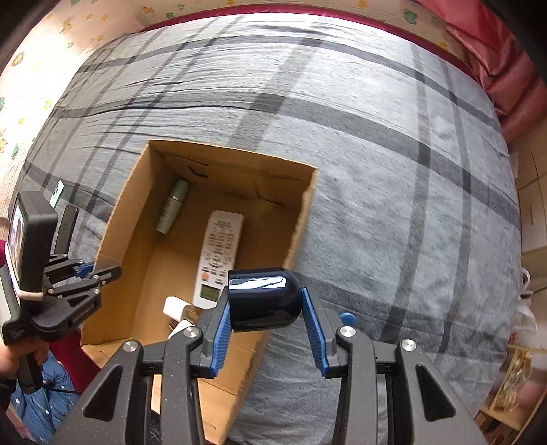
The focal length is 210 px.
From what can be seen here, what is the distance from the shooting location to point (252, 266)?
28.1cm

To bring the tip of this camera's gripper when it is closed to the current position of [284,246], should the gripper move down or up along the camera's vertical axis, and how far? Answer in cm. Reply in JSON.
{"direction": "up", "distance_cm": 2.5}

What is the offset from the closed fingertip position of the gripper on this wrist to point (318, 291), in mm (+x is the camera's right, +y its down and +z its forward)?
(63, 34, 135)

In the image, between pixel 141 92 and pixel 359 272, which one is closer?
pixel 359 272

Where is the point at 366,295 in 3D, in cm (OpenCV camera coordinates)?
(13.0, 7.8, 25.6)

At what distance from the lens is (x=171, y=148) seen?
0.738 feet

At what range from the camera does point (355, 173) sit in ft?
0.972

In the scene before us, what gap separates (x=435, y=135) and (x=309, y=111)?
0.896 ft

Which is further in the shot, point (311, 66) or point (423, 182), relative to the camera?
point (311, 66)

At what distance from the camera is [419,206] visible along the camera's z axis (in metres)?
0.272

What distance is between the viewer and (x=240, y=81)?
1.204 ft

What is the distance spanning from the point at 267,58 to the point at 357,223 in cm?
45.3

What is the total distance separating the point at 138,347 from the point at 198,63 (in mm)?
648

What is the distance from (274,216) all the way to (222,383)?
25.6 centimetres

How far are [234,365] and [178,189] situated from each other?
272 mm

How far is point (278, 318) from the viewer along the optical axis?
0.355 ft

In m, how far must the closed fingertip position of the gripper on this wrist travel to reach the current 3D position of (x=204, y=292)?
0.165

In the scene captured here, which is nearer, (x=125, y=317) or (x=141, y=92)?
(x=125, y=317)

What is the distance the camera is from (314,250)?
27.8cm

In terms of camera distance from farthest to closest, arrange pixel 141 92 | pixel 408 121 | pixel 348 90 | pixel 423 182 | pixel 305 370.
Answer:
1. pixel 141 92
2. pixel 348 90
3. pixel 408 121
4. pixel 423 182
5. pixel 305 370

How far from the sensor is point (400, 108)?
314 mm

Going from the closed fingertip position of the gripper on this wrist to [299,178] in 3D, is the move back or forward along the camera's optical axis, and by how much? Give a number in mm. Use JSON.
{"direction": "forward", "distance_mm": 74}

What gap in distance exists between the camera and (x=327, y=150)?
308 mm

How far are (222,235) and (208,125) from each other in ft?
0.752

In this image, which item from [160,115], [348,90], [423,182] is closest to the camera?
[423,182]

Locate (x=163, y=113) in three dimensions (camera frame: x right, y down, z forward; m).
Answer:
(-0.248, -0.289, 0.382)

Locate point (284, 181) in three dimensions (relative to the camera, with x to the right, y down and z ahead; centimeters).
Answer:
(1.6, -6.0, 22.2)
